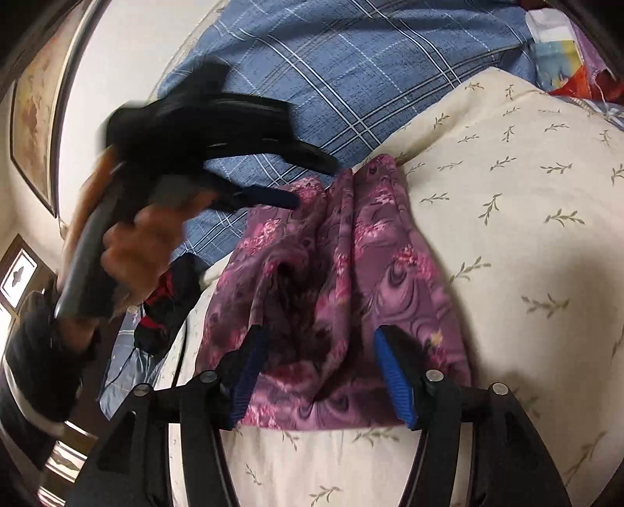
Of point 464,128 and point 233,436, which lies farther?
point 464,128

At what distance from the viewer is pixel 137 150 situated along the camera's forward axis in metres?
0.10

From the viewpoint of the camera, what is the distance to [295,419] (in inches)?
5.08

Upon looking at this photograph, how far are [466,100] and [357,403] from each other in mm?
332

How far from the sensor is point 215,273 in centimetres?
51.5

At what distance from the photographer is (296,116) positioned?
0.998 feet

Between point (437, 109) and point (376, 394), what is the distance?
310 millimetres

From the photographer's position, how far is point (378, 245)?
0.529ft

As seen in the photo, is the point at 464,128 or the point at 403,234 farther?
the point at 464,128

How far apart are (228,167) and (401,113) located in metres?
0.30

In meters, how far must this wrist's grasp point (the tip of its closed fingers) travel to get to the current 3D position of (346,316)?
0.02

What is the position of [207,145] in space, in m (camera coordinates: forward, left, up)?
(0.116, 0.063, 0.070)

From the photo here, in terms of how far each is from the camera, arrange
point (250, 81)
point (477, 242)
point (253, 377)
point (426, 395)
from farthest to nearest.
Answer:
point (250, 81), point (477, 242), point (253, 377), point (426, 395)

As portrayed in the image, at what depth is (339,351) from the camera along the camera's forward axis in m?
0.13

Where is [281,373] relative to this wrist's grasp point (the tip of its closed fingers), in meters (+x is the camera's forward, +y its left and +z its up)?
(0.001, 0.022, -0.026)

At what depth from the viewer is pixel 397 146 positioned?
27.0 centimetres

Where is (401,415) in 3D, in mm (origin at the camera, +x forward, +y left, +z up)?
(72, -31, -55)

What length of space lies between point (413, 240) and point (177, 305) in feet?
1.91

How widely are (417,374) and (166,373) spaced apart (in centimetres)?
49.4

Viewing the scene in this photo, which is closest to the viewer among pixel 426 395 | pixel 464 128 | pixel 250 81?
pixel 426 395

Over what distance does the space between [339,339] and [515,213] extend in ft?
0.45

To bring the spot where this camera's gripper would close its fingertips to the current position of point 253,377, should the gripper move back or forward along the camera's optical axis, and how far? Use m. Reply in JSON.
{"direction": "back", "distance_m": 0.036}

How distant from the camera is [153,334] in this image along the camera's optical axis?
555mm

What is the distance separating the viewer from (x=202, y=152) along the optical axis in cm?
12.0

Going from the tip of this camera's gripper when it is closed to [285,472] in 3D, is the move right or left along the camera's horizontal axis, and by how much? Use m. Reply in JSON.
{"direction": "left", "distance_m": 0.023}

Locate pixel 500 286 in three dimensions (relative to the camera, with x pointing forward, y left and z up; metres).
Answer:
(0.100, -0.097, -0.010)

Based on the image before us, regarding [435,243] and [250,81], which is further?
[250,81]
